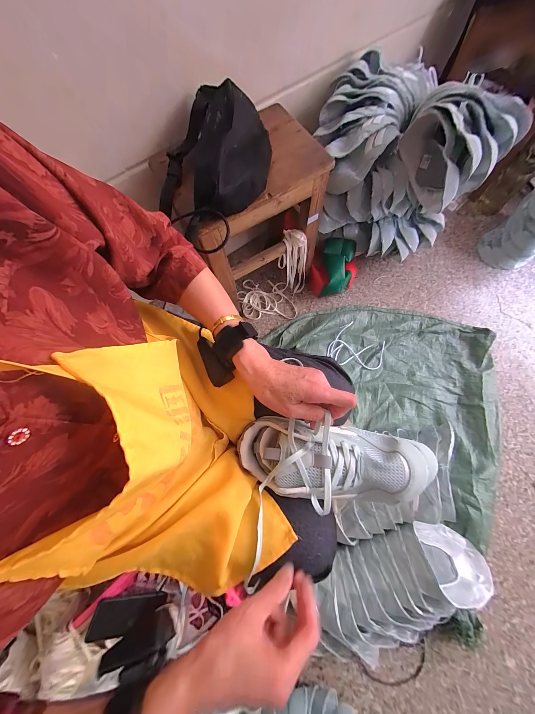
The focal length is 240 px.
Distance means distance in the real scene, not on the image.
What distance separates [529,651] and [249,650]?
2.557ft

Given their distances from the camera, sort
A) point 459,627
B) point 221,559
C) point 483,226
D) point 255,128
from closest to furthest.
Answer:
point 221,559 < point 255,128 < point 459,627 < point 483,226

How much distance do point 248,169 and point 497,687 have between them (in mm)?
1193

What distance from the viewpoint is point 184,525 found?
0.310 m

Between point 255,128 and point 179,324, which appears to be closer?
point 179,324

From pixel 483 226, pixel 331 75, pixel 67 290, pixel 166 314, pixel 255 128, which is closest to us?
pixel 67 290

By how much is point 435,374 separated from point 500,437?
230 millimetres

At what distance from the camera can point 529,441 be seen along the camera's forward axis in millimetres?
676

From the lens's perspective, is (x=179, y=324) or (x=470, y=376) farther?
(x=470, y=376)

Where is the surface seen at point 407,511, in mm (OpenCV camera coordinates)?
(313, 345, 548)

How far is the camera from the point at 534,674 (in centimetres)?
53.4

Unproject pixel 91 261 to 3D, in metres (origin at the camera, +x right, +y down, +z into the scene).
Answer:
(-0.144, -0.078, 0.200)

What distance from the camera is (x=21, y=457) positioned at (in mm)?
169

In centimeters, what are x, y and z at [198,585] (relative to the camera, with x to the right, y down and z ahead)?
(-8.8, 29.3, 31.4)

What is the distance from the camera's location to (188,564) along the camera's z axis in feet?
1.049

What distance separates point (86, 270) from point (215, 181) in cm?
31.8

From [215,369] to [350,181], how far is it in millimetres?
606

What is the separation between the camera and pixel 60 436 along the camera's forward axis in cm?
18.8

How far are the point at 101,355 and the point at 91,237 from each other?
10.3 cm

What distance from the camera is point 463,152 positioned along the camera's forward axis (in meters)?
0.495

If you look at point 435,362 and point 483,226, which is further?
point 483,226

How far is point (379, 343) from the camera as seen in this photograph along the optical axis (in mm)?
813

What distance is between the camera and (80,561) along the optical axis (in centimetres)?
21.8
